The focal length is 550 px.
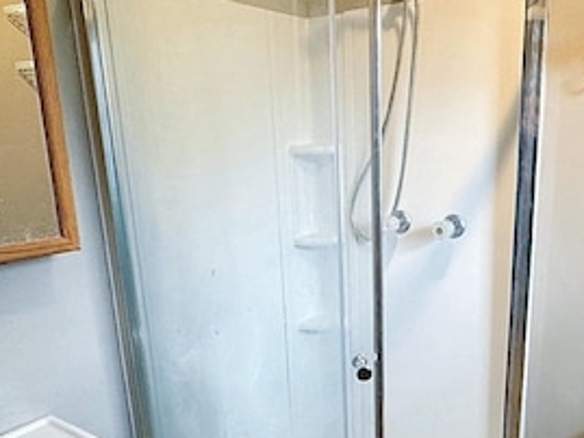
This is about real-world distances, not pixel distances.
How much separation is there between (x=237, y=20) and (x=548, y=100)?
89cm

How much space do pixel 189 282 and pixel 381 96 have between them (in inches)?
28.9

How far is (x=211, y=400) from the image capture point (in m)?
1.62

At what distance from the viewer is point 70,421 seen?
1494 mm

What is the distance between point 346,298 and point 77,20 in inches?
36.9

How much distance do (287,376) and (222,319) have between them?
0.86 feet

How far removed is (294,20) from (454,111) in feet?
1.97

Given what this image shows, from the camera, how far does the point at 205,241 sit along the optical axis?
1623 mm

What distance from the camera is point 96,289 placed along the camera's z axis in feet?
5.01

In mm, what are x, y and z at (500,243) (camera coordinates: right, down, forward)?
(682, 85, 1713)

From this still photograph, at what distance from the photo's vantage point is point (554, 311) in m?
1.61

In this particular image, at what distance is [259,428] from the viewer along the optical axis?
64.5 inches

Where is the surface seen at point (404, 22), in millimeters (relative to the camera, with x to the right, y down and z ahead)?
(339, -555, 1633)

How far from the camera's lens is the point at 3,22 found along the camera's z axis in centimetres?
134

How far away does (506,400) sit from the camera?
1743mm

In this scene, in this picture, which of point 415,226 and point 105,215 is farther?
point 415,226

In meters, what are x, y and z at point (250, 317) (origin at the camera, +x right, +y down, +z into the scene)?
(-0.11, 0.30, 1.66)

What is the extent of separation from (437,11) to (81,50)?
99 cm

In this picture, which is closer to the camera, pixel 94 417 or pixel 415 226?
pixel 94 417

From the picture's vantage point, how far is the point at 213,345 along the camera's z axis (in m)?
1.62
